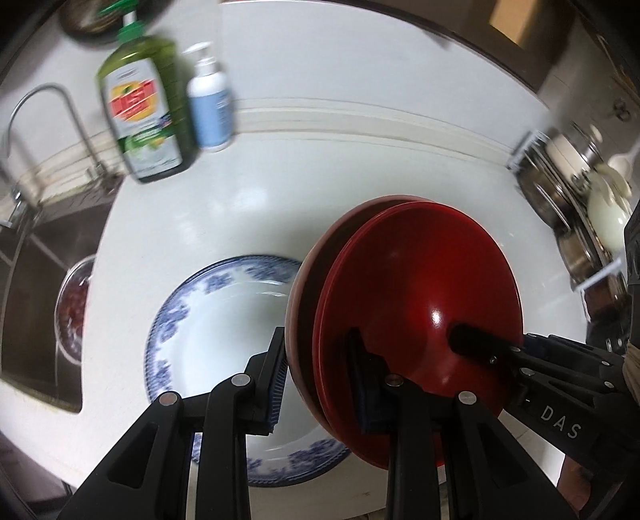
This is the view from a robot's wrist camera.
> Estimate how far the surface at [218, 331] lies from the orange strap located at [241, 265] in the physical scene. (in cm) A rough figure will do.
No orange strap in this image.
> Locate the white worktop and estimate the distance from the camera (cm).
[280, 200], 30cm
